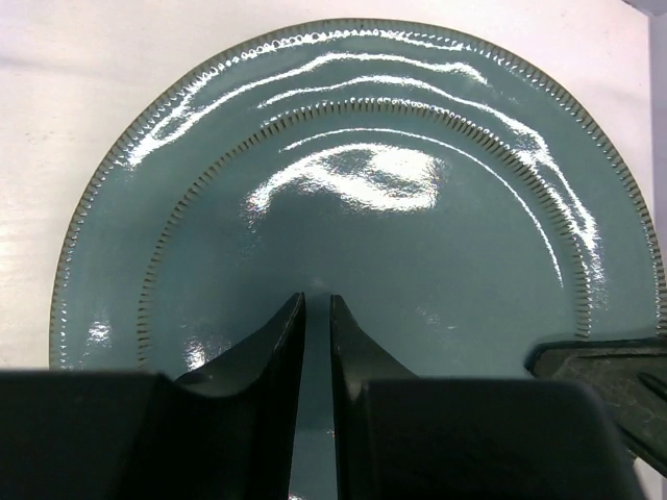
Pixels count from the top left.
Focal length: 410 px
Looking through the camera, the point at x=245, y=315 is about 14.0 centimetres away.
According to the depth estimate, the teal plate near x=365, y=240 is 14.3 centimetres from the camera.
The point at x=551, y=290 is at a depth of 14.6 centimetres.
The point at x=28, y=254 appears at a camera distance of 12.4 centimetres.
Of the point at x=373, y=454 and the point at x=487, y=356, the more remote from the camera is the point at x=487, y=356.
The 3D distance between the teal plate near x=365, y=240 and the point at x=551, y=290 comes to 7.0 centimetres.
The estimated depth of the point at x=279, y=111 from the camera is 13.0 centimetres.
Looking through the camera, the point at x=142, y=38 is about 14.1 centimetres away.
